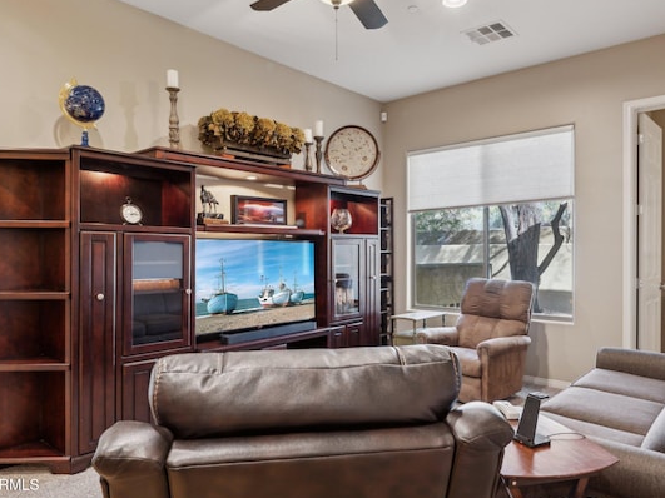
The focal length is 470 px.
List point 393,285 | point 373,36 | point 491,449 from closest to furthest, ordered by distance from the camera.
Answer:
point 491,449, point 373,36, point 393,285

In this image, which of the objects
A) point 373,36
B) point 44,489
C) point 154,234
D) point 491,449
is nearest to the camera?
point 491,449

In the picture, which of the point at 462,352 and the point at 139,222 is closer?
the point at 139,222

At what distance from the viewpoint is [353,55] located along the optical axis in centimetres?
427

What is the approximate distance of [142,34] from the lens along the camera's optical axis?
11.5 feet

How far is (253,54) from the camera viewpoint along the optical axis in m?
4.24

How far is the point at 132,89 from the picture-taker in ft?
11.4

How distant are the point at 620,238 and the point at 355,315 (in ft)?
8.02

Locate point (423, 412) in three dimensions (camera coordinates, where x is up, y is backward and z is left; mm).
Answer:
(-409, -1187, -229)

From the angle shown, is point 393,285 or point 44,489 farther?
point 393,285

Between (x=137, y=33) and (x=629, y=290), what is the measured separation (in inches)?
174

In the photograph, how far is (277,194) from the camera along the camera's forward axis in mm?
4397

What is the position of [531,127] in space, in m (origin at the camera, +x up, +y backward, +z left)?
(1.18, -4.50, -1.92)

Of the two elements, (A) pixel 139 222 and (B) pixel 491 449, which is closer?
(B) pixel 491 449

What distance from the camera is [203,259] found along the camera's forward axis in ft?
11.4

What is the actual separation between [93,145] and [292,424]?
2846 millimetres

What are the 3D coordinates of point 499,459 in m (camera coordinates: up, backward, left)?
(-0.52, -1.17, -0.41)

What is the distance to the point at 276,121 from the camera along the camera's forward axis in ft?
13.5

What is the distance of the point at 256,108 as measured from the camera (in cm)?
427

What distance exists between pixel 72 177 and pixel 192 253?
0.88 m

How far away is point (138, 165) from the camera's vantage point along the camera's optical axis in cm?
318

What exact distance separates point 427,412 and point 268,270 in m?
2.85

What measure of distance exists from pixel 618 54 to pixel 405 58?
72.0 inches
